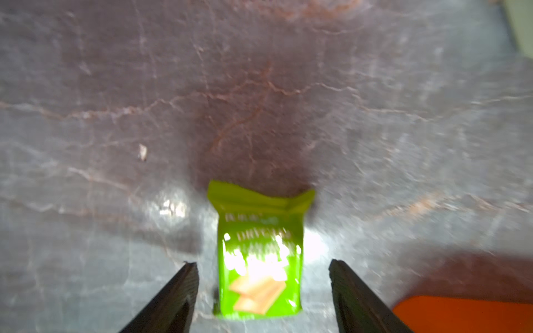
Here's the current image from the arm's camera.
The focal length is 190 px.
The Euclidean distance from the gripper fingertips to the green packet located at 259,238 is 0.019m.
